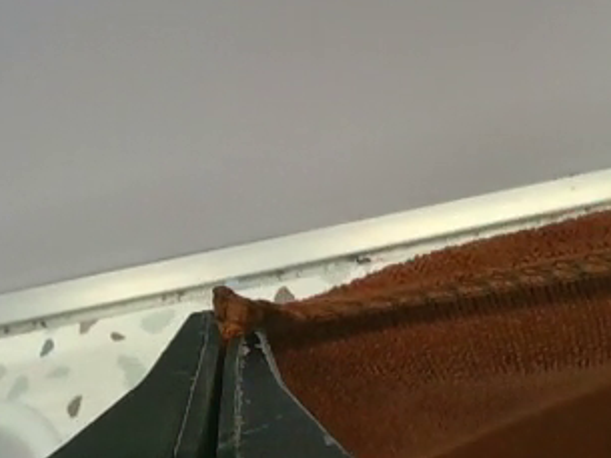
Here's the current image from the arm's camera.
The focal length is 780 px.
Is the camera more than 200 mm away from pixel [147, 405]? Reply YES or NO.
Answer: NO
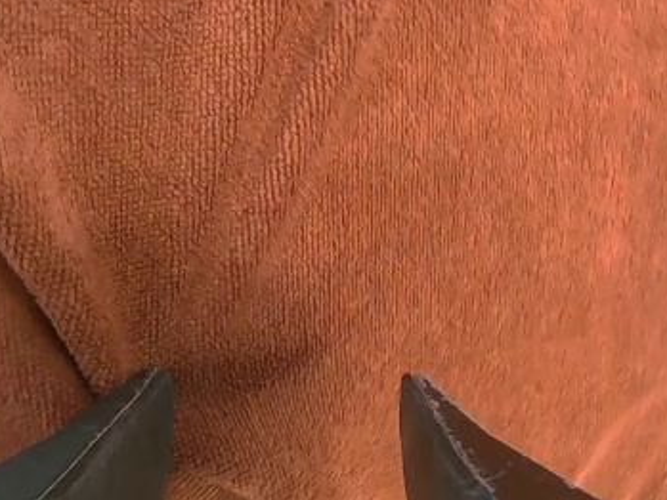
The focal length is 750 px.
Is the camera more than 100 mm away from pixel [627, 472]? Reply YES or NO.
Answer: YES
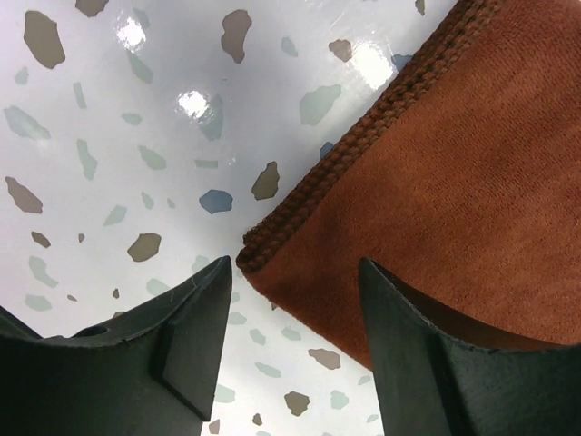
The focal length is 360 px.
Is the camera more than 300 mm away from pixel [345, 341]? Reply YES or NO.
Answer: NO
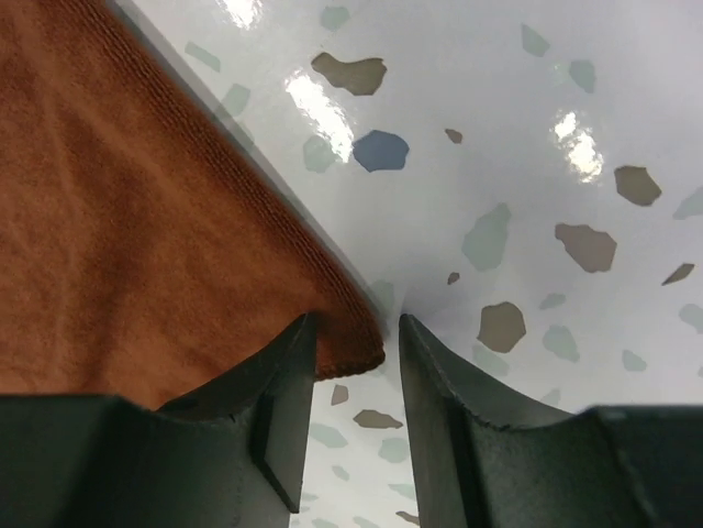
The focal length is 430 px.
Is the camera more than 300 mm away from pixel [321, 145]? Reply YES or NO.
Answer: NO
